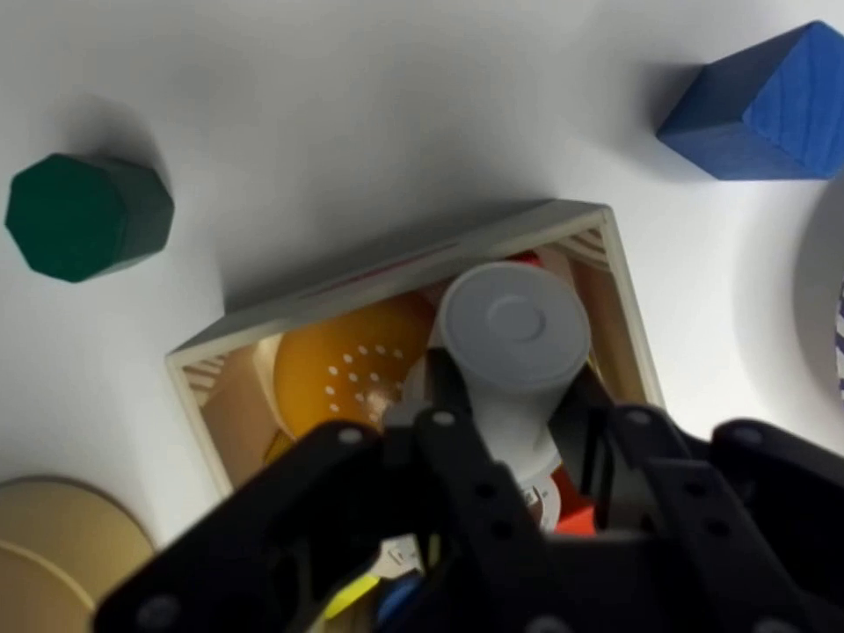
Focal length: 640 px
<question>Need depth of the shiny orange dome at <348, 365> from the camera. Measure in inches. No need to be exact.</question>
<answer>9 in.</answer>
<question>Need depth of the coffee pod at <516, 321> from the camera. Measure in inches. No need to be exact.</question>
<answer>6 in.</answer>
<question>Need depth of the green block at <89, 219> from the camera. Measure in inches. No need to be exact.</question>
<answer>7 in.</answer>
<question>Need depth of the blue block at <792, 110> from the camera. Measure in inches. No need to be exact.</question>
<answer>7 in.</answer>
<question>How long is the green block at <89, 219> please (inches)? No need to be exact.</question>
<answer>2 in.</answer>
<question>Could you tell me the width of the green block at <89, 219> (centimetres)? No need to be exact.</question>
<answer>4 cm.</answer>
